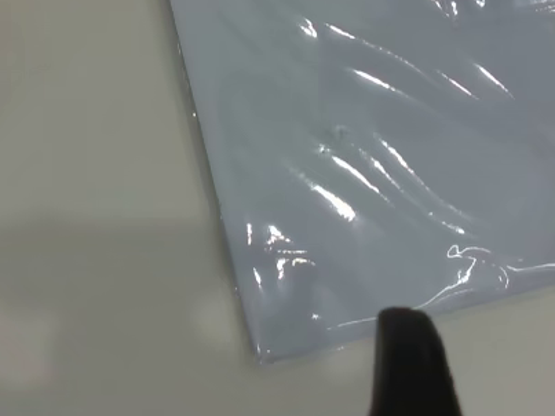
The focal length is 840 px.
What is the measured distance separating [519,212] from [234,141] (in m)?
0.125

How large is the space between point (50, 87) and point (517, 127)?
197 mm

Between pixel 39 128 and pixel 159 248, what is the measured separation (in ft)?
0.221

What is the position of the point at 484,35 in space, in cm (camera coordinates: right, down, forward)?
(9.0, -7.5, 36.5)

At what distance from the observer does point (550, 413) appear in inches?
14.12

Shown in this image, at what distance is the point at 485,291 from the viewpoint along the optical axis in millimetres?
357

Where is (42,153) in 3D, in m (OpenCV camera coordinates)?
(-0.093, -0.022, 0.334)

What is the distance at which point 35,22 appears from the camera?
13.29 inches

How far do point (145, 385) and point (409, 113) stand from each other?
0.155 m

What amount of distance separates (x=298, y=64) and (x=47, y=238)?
12.4 cm

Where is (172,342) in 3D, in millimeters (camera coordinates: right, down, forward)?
(-41, 53, 336)

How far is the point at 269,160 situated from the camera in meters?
0.347

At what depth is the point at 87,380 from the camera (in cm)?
32.9

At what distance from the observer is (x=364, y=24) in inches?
14.08

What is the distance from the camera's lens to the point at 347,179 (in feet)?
1.151

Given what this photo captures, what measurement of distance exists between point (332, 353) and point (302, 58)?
0.123 m

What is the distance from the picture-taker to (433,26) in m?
0.362

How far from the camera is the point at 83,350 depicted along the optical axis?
0.330 meters
